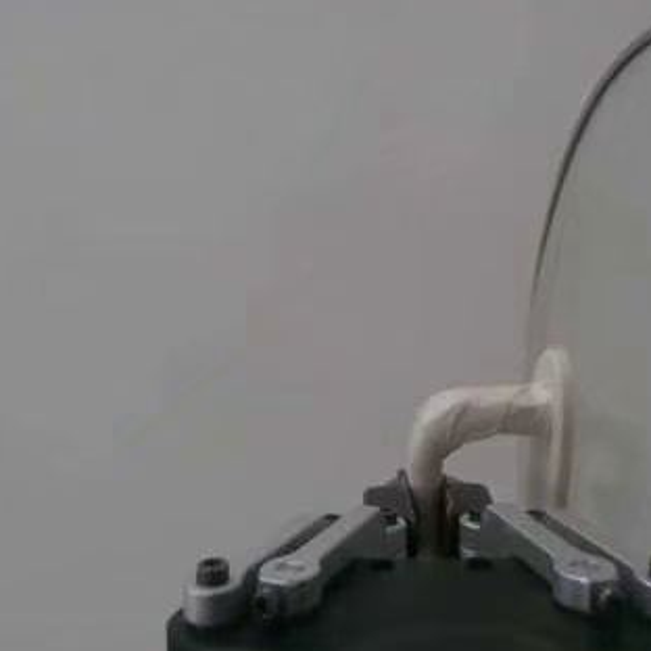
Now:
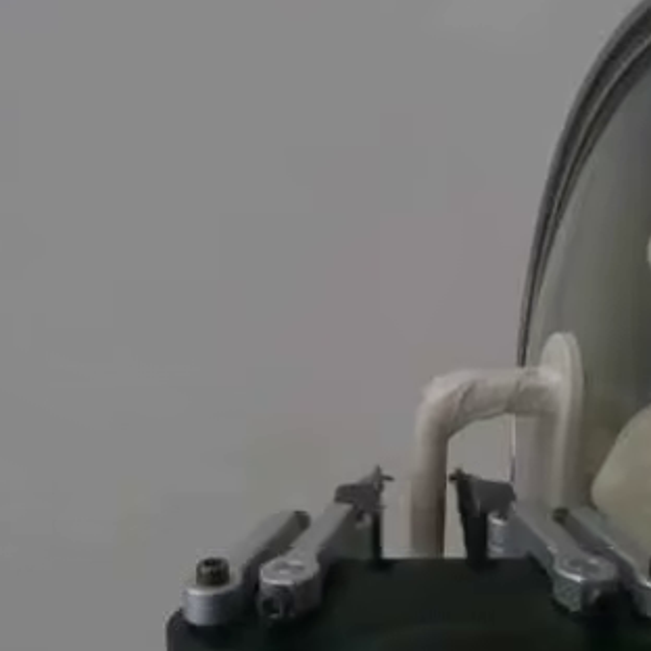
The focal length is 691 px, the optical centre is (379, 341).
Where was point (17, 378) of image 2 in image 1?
[407, 173]
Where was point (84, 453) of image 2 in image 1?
[453, 243]
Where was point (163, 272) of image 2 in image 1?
[540, 97]
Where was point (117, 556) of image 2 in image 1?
[470, 333]
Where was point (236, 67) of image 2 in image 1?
out of view
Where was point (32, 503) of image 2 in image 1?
[405, 278]
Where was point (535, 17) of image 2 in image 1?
out of view
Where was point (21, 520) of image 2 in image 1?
[395, 290]
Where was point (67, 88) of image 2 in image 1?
out of view
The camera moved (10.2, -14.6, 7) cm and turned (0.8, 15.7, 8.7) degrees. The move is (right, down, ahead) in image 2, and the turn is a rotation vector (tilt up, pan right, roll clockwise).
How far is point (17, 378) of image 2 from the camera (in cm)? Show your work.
In image 1: (407, 173)
Lens distortion: small
Without the rotation = (407, 173) rotated by (-0.8, -15.7, -8.7) degrees = (189, 190)
Parallax in y = 190 - 378 = -188 px
Pixels from centre = 190 - 341 = -151 px
Depth = (focal length · move down - pixels from centre · move ahead) / parallax = (691 · (-14.6) - (-151) · 7) / (-188) = (-10088.6 - (-1057)) / (-188) = -9031.6 / (-188) = 48.0 cm
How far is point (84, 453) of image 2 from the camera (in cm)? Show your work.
In image 1: (453, 243)
Lens distortion: small
Without the rotation = (453, 243) rotated by (-0.8, -15.7, -8.7) degrees = (248, 256)
Parallax in y = 256 - 453 = -197 px
Pixels from centre = 256 - 341 = -85 px
Depth = (focal length · move down - pixels from centre · move ahead) / parallax = (691 · (-14.6) - (-85) · 7) / (-197) = (-10088.6 - (-595)) / (-197) = -9493.6 / (-197) = 48.2 cm
